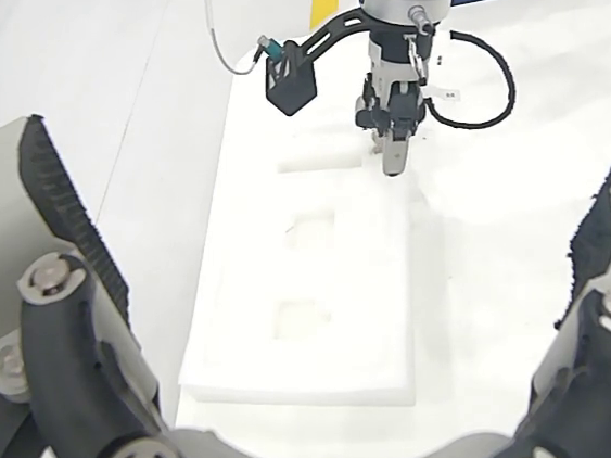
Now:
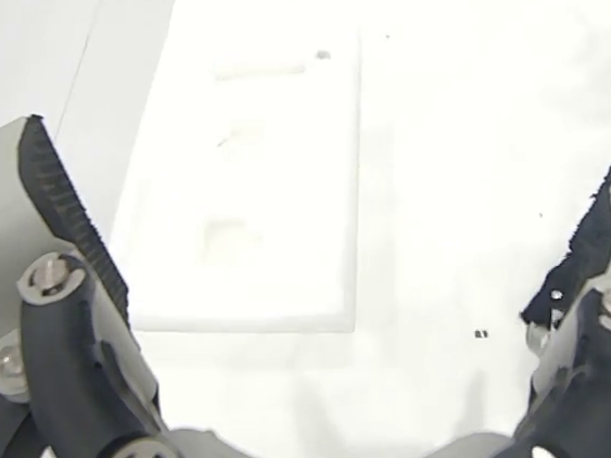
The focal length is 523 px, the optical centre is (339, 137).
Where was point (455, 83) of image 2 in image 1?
[489, 180]
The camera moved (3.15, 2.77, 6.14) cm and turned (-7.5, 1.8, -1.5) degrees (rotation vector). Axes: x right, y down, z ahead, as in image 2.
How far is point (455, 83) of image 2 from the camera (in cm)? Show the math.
Same point in image 1: (489, 180)
Lens distortion: small
With the camera's turn undone = (489, 180) rotated by (7.5, -1.8, 1.5) degrees = (471, 115)
Shift in y = 115 - 83 = 32 px
Pixels from centre = 115 - 137 = -22 px
Depth = (focal length * move down - pixels from centre * move ahead) / shift = (523 * 2.77 - (-22) * 6.14) / 32 = (1448.71 - (-135.08)) / 32 = 1583.79 / 32 = 49.5 cm
